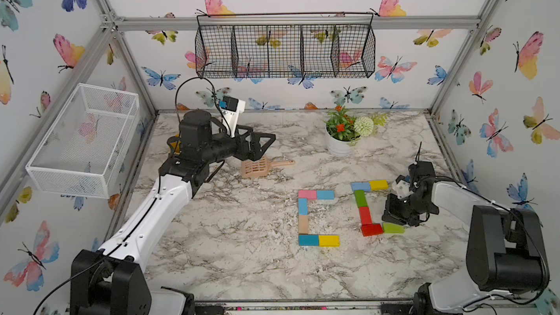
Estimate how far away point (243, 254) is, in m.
0.867
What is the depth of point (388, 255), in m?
0.865
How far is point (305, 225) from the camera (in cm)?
92.1
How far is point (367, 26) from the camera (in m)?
0.942
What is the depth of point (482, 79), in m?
0.989
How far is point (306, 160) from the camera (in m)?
1.082
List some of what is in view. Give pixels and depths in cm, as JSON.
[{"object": "sky blue short block", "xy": [321, 195], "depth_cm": 98.4}, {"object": "pink building block", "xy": [310, 195], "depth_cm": 97.9}, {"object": "natural wood building block", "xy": [303, 221], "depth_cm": 92.1}, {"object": "teal building block", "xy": [307, 239], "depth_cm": 89.0}, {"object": "green flat building block", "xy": [360, 198], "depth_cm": 98.8}, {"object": "small yellow building block", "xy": [323, 241], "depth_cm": 88.2}]
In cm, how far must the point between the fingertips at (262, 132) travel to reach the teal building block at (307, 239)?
36.4
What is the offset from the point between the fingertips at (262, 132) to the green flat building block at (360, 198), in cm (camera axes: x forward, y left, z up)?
21.5, -31.6, -21.6
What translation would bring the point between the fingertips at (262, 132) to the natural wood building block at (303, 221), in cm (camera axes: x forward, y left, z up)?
14.8, -11.9, -27.2
